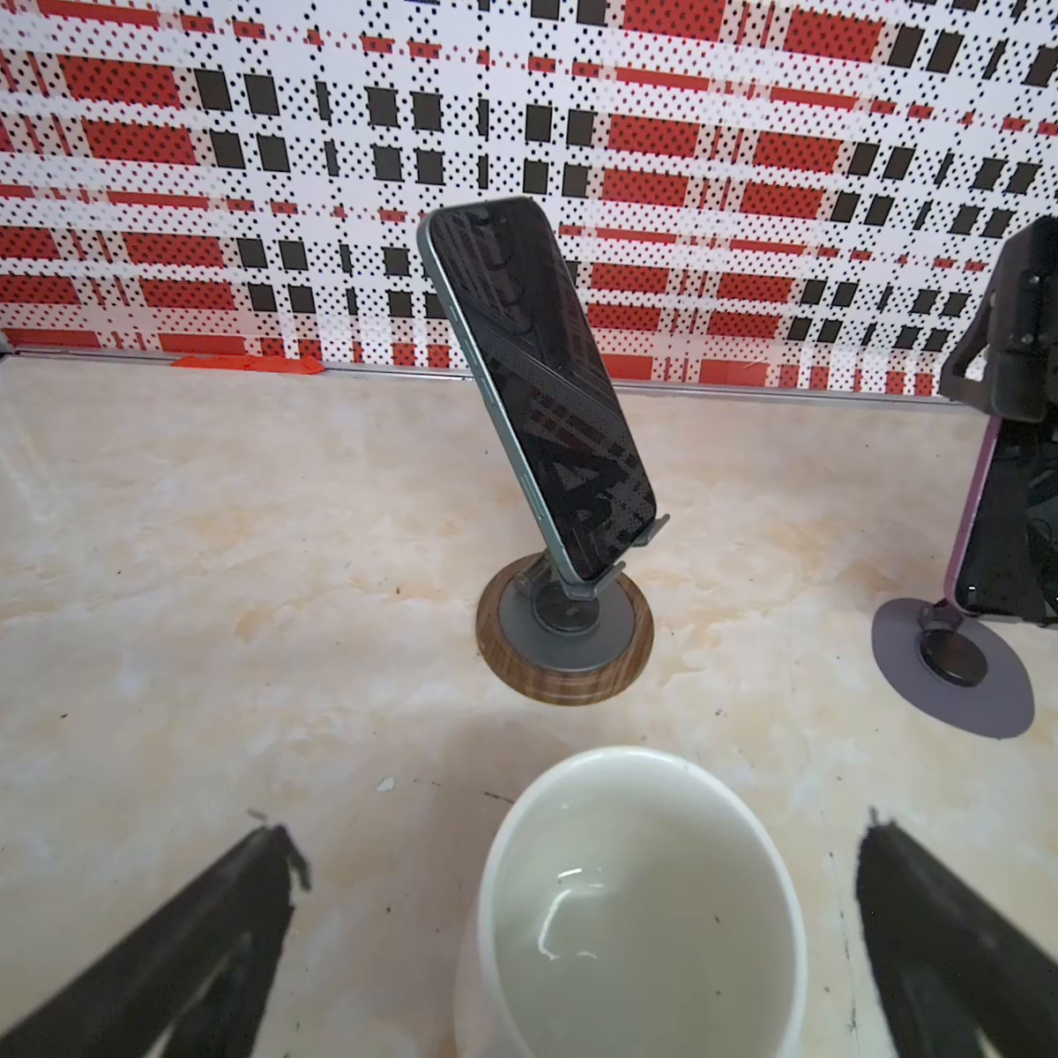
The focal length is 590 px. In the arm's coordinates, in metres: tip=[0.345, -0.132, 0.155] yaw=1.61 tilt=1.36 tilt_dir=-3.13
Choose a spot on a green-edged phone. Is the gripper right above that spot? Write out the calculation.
Green-edged phone: at (540, 385)
Where the gripper would land: below the image
Offset right in the image: about -0.010 m
Offset up in the image: about 0.178 m
Image right, in the arm's axes = (cos(yaw), sin(yaw)) = (cos(1.61), sin(1.61)) = (-0.039, 0.999)
Image up, in the arm's axes = (-sin(yaw), cos(yaw)) = (-0.999, -0.039)
Move = offset right * image right + offset up * image up = -0.010 * (-0.039, 0.999) + 0.178 * (-0.999, -0.039) = (-0.177, -0.017) m
Target = tip + move = (0.345, -0.132) + (-0.177, -0.017) = (0.168, -0.149) m
Length of the move = sqrt((-0.177)^2 + (-0.017)^2) = 0.178 m
Lined up (within 0.02 m)? 0.178 >= 0.02, so no
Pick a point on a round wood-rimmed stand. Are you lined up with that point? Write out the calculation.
Round wood-rimmed stand: at (563, 642)
Where the gripper would land: below the image
Offset right in the image: about 0.011 m
Offset up in the image: about 0.153 m
Image right, in the arm's axes = (cos(yaw), sin(yaw)) = (cos(1.61), sin(1.61)) = (-0.039, 0.999)
Image up, in the arm's axes = (-sin(yaw), cos(yaw)) = (-0.999, -0.039)
Move = offset right * image right + offset up * image up = 0.011 * (-0.039, 0.999) + 0.153 * (-0.999, -0.039) = (-0.153, 0.005) m
Target = tip + move = (0.345, -0.132) + (-0.153, 0.005) = (0.192, -0.127) m
Length of the move = sqrt((-0.153)^2 + 0.005^2) = 0.153 m
Lined up (within 0.02 m)? 0.153 >= 0.02, so no
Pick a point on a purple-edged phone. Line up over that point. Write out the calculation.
Purple-edged phone: at (1045, 523)
Where the gripper would land: below the image
Offset right in the image: about 0.214 m
Offset up in the image: about 0.160 m
Image right, in the arm's axes = (cos(yaw), sin(yaw)) = (cos(1.61), sin(1.61)) = (-0.039, 0.999)
Image up, in the arm's axes = (-sin(yaw), cos(yaw)) = (-0.999, -0.039)
Move = offset right * image right + offset up * image up = 0.214 * (-0.039, 0.999) + 0.160 * (-0.999, -0.039) = (-0.168, 0.208) m
Target = tip + move = (0.345, -0.132) + (-0.168, 0.208) = (0.177, 0.076) m
Length of the move = sqrt((-0.168)^2 + 0.208^2) = 0.267 m
Lined up already (within 0.02 m)? 0.267 >= 0.02, so no
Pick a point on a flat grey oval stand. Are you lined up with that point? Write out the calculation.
Flat grey oval stand: at (949, 665)
Where the gripper would land: below the image
Offset right in the image: about 0.220 m
Offset up in the image: about 0.161 m
Image right, in the arm's axes = (cos(yaw), sin(yaw)) = (cos(1.61), sin(1.61)) = (-0.039, 0.999)
Image up, in the arm's axes = (-sin(yaw), cos(yaw)) = (-0.999, -0.039)
Move = offset right * image right + offset up * image up = 0.220 * (-0.039, 0.999) + 0.161 * (-0.999, -0.039) = (-0.169, 0.214) m
Target = tip + move = (0.345, -0.132) + (-0.169, 0.214) = (0.176, 0.082) m
Length of the move = sqrt((-0.169)^2 + 0.214^2) = 0.273 m
Lined up (within 0.02 m)? 0.273 >= 0.02, so no
